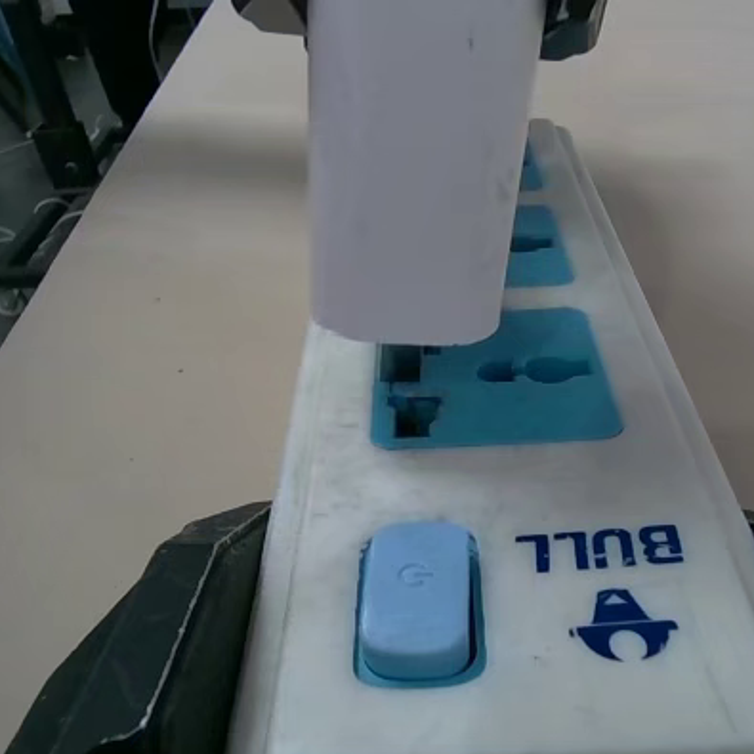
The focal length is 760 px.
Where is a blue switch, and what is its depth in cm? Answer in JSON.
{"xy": [415, 615], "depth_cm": 7.0}
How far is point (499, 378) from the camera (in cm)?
10.2
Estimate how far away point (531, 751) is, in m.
0.064
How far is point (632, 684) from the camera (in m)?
0.067
